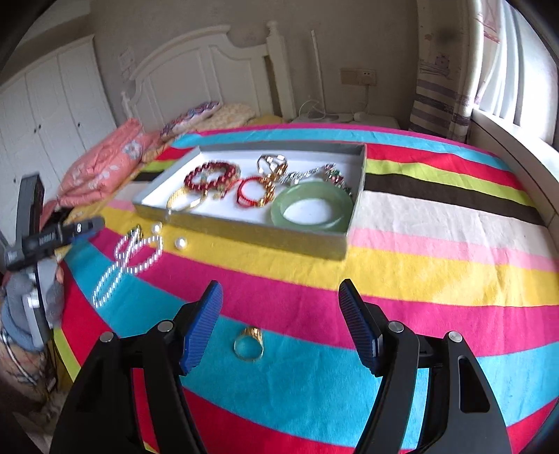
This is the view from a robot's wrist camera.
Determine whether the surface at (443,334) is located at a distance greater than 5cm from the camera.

Yes

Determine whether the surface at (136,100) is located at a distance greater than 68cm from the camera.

Yes

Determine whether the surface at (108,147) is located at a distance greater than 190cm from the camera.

No

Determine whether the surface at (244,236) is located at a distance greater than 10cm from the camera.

Yes

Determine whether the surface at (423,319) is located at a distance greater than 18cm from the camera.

No

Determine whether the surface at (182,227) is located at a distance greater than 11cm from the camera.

Yes

